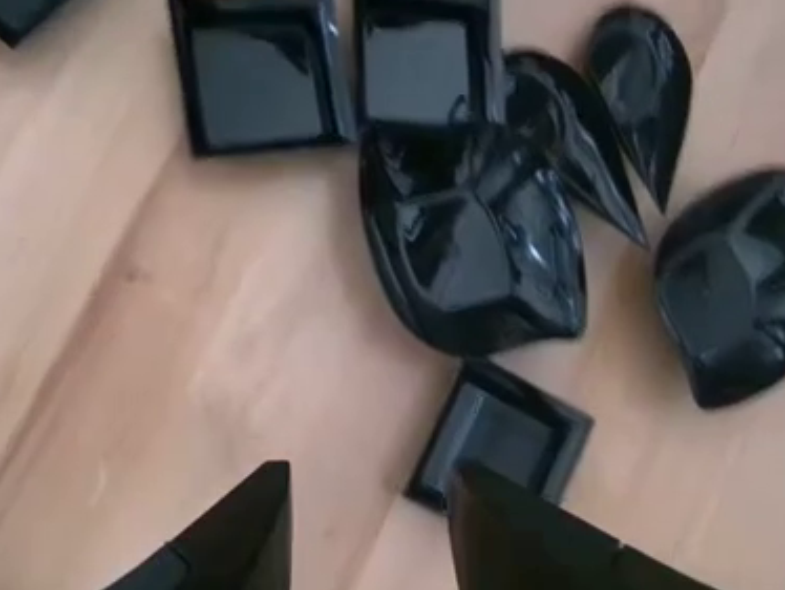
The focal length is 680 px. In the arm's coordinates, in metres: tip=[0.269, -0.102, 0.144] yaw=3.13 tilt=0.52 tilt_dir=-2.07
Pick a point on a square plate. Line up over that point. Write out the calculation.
Square plate: pixel (511, 431)
Spot straight below the gripper: (237, 472)
Error right in the picture ≈ 0.107 m
Error up in the picture ≈ 0.016 m
Picture right, in the arm's axes = (cos(yaw), sin(yaw)) = (cos(3.13), sin(3.13)) = (-1.000, 0.012)
Picture up, in the arm's axes = (-sin(yaw), cos(yaw)) = (-0.012, -1.000)
Move = error right * picture right + error up * picture up = 0.107 * (-1.000, 0.012) + 0.016 * (-0.012, -1.000) = (-0.107, -0.015) m
Goal = tip + move = (0.269, -0.102) + (-0.107, -0.015) = (0.162, -0.117) m
Distance to move = sqrt((-0.107)^2 + (-0.015)^2) = 0.108 m
Already lined up (within 0.02 m)? 0.108 >= 0.02, so no
